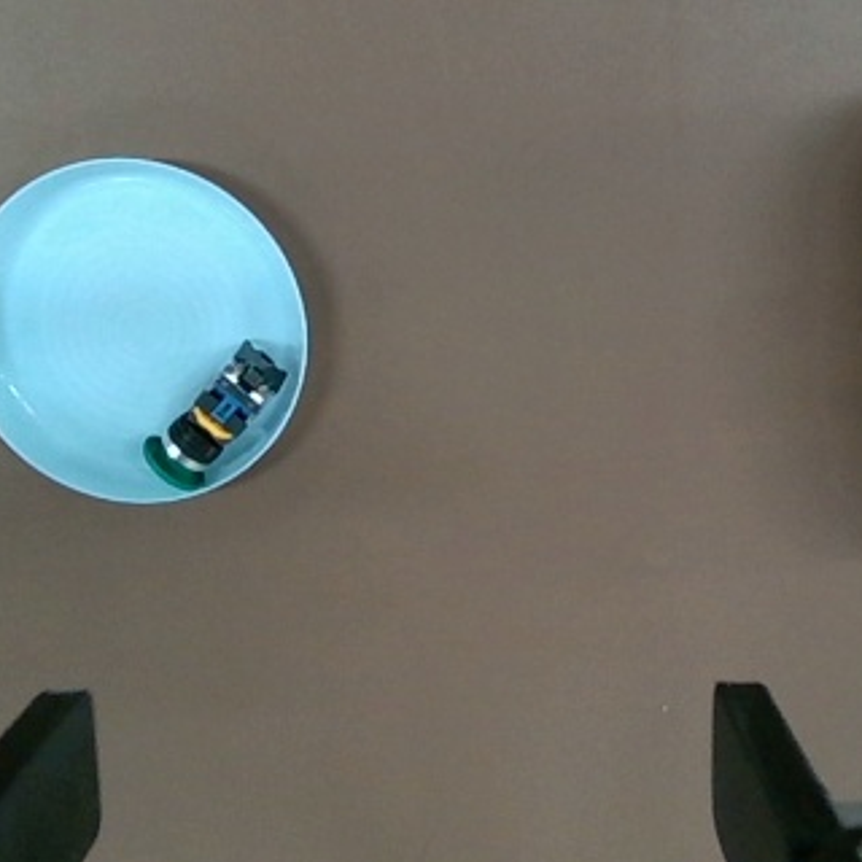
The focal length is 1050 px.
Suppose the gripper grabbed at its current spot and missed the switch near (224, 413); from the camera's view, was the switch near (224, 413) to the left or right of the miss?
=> Left.
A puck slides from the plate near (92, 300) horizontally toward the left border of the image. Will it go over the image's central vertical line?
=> No.
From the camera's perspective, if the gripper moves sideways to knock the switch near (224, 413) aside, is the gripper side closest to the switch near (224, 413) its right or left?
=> Left.
